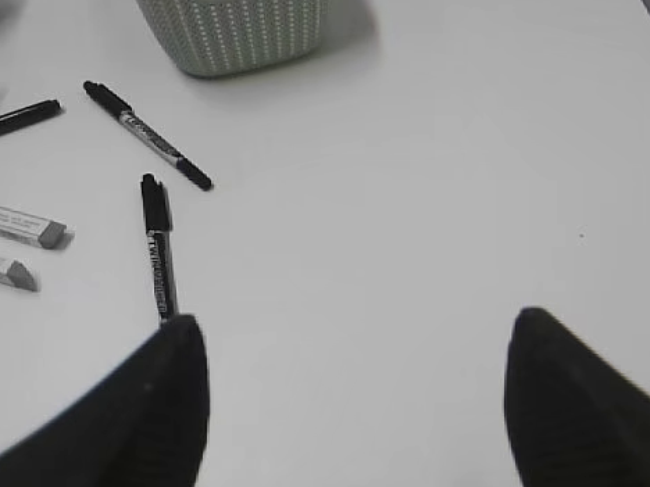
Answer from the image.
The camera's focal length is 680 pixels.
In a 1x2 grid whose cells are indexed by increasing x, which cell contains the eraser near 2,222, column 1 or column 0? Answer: column 0
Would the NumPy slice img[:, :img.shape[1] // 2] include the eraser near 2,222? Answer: yes
